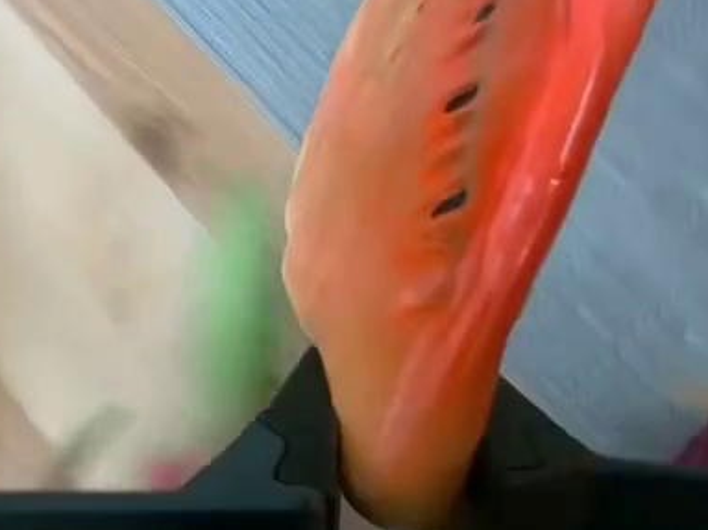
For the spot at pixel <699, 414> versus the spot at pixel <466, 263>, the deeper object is the spot at pixel <699, 414>.
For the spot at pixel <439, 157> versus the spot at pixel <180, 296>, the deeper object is the spot at pixel <180, 296>.
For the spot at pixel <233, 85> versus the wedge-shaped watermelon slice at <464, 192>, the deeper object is the spot at pixel <233, 85>.
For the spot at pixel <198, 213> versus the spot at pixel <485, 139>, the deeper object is the spot at pixel <198, 213>.
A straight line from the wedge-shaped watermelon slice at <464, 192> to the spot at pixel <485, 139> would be 0.7cm long.
